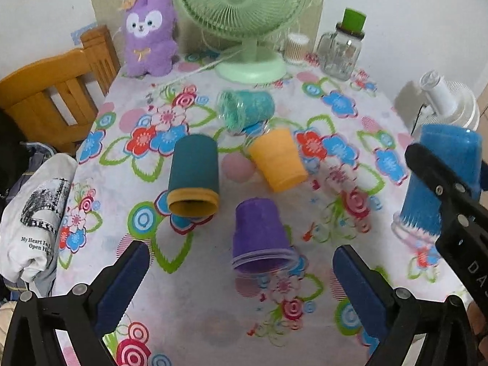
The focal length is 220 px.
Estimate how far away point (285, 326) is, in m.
0.225
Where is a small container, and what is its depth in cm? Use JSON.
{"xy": [296, 48], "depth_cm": 47.3}
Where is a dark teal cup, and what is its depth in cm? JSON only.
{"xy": [194, 176], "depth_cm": 26.7}
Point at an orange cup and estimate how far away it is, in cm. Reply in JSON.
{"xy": [277, 158], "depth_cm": 28.5}
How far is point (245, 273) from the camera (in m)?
0.261
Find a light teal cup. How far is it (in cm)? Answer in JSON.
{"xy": [246, 107], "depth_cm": 33.1}
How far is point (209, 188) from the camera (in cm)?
26.5
